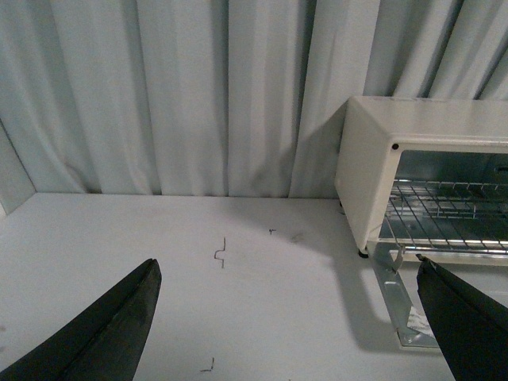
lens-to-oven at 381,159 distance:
38.8 centimeters
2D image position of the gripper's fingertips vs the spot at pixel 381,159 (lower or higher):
lower
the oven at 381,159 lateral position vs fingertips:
14.8 centimeters right
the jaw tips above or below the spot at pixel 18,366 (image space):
above
